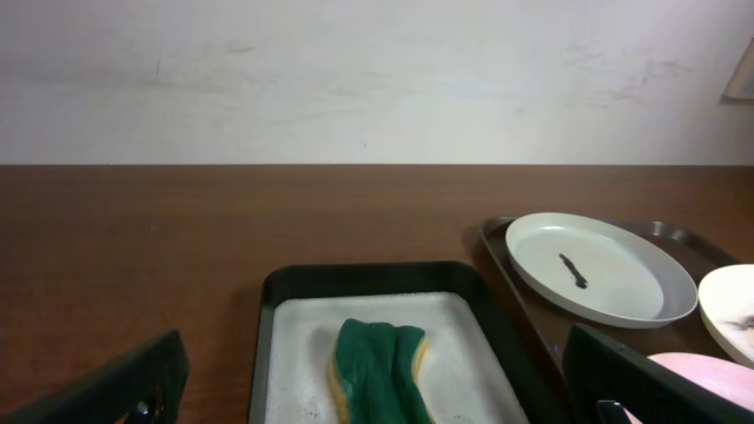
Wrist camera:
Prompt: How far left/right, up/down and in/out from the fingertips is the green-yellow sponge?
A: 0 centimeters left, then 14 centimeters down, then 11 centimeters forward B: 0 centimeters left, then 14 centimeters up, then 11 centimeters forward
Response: A: 0 centimeters left, then 14 centimeters down, then 11 centimeters forward

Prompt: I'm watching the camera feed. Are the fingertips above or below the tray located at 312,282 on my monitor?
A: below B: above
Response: A: below

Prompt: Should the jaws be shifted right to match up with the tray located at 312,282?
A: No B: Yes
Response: A: No

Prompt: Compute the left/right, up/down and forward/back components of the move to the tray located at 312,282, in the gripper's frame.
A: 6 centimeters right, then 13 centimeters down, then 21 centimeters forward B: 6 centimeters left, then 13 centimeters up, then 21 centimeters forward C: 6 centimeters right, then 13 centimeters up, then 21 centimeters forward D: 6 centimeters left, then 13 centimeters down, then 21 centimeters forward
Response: D: 6 centimeters left, then 13 centimeters down, then 21 centimeters forward

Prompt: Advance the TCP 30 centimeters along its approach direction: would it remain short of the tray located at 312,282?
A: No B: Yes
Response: A: No

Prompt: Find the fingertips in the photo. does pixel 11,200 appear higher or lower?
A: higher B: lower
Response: A: higher

